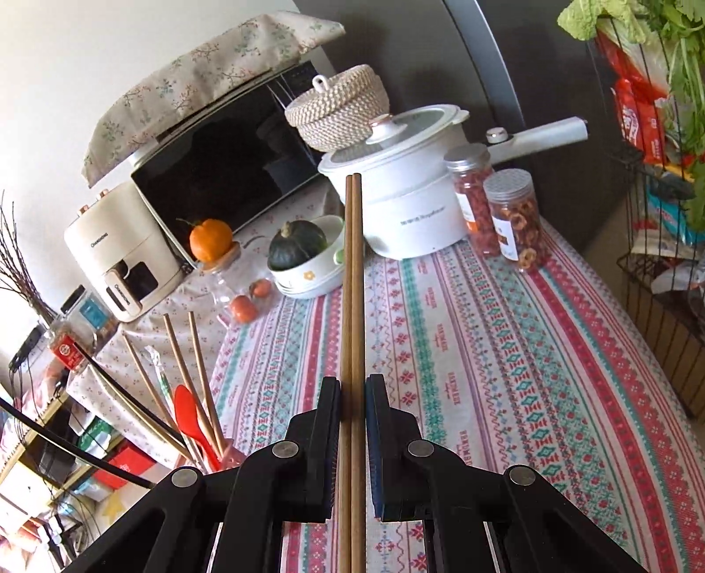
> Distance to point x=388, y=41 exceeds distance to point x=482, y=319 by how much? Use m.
0.223 meters
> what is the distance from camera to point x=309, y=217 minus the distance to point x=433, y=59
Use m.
0.224 meters
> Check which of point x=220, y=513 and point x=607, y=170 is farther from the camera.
Point x=607, y=170
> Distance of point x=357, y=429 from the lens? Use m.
0.111 meters
